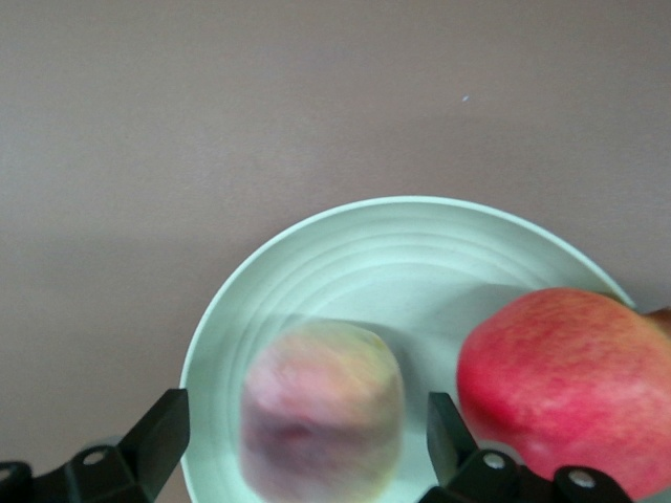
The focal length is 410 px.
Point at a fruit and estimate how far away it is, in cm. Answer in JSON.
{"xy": [322, 418], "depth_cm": 15.5}
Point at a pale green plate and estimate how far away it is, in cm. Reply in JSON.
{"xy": [411, 267], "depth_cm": 20.0}
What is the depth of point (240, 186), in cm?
22.0
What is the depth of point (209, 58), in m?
0.219
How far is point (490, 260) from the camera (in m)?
0.190
